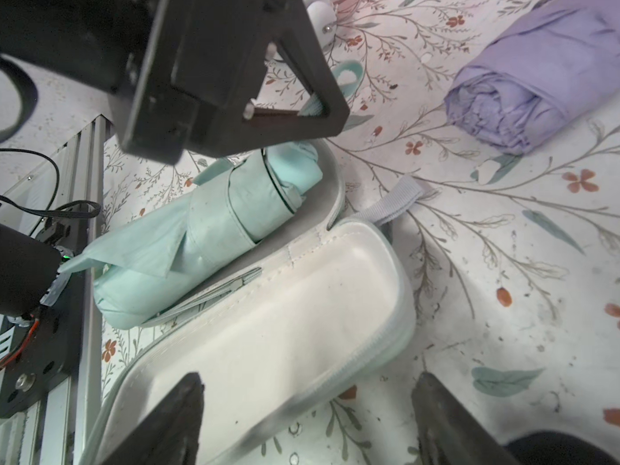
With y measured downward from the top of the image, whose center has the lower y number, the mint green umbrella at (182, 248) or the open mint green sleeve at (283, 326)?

the mint green umbrella

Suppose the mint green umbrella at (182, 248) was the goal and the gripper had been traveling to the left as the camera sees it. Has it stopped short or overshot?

stopped short

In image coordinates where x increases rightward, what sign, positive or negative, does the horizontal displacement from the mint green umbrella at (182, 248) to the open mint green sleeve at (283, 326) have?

positive

